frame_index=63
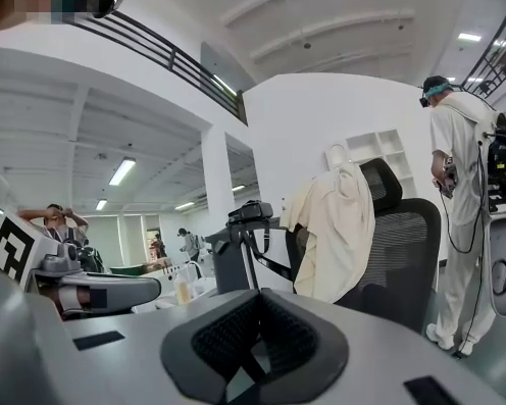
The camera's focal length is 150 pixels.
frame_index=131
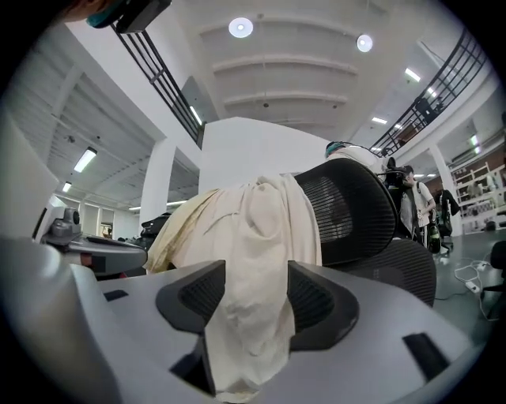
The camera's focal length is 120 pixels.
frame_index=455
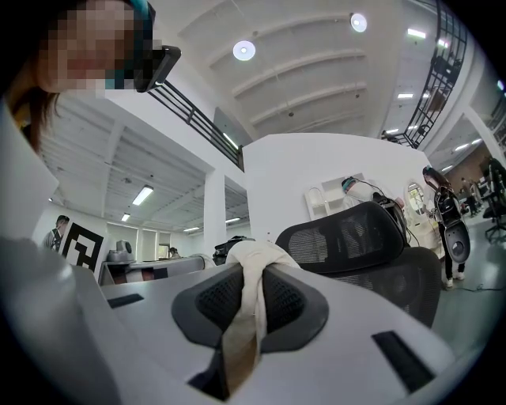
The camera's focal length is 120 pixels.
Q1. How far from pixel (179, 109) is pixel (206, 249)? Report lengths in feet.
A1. They're about 7.5 feet apart.

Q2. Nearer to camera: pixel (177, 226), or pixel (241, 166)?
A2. Pixel (241, 166).

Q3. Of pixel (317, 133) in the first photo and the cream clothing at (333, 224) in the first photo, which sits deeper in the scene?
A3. It would be pixel (317, 133) in the first photo.

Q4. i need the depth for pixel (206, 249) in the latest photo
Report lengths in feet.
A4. Depth: 4.7 feet.

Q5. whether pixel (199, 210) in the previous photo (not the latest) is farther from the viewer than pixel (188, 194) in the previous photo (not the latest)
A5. No

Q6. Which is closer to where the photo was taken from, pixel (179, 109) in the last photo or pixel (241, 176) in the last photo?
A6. That would be pixel (179, 109) in the last photo.

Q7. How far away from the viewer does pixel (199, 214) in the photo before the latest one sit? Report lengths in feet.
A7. The depth is 0.7 feet.

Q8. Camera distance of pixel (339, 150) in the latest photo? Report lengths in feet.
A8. Maybe 6.1 feet.

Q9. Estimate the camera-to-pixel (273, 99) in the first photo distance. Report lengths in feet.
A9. Around 8.0 feet.

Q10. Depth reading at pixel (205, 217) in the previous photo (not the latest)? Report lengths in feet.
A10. Approximately 0.6 feet.

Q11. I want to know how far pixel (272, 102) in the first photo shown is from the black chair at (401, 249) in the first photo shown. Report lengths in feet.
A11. ~9.4 feet

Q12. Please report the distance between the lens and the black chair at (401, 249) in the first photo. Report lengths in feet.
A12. Around 1.0 feet.

